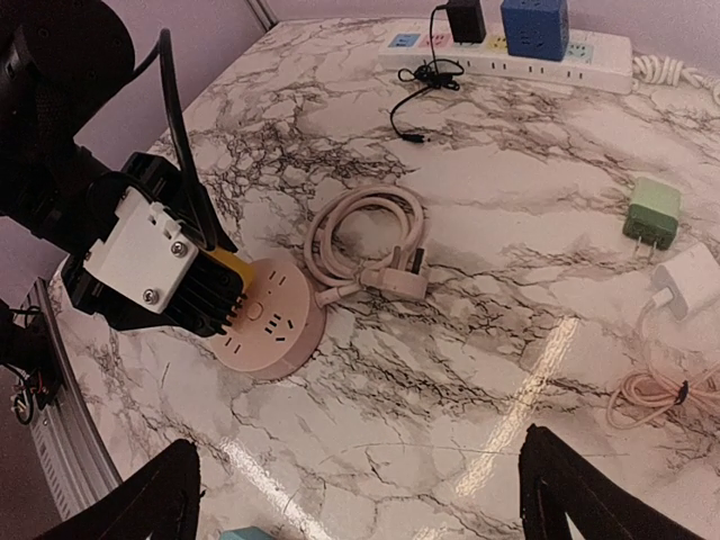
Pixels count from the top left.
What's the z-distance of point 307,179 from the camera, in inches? 15.9
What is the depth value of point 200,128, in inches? 22.4
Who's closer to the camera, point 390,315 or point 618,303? point 618,303
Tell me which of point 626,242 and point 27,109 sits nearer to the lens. point 27,109
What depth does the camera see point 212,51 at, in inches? 27.7
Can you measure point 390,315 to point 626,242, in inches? 7.6
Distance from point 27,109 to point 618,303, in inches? 13.7
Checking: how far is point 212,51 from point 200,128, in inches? 10.9
